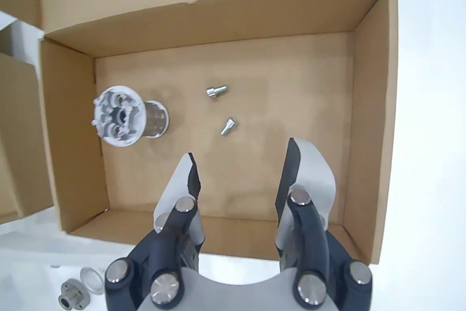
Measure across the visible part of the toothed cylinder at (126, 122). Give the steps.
Real size ~ 5.6 cm
Edge pixels: (115, 146), (139, 95)
Apparent size = sqrt((139 - 115)**2 + (146 - 95)**2) = 56 px
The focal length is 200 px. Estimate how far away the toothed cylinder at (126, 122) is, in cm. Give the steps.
Depth = focal length * real size / apparent size = 200 * 5.6 / 56 = 20.0 cm
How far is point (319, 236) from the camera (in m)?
0.071
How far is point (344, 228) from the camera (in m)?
0.212
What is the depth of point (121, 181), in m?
0.264
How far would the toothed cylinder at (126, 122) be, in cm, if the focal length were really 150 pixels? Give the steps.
Depth = focal length * real size / apparent size = 150 * 5.6 / 56 = 15.0 cm
